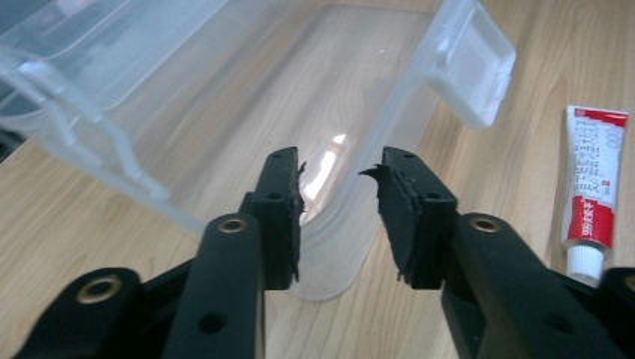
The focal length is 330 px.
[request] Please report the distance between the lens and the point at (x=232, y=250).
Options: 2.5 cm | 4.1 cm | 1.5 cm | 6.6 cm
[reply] 6.6 cm
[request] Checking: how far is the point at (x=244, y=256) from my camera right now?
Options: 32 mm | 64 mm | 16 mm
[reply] 64 mm
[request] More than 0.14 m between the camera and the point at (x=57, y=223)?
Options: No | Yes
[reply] Yes
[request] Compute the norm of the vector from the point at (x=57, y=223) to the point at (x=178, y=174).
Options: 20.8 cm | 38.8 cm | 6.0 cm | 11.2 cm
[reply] 11.2 cm
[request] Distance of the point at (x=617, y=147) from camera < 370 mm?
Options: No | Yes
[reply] Yes
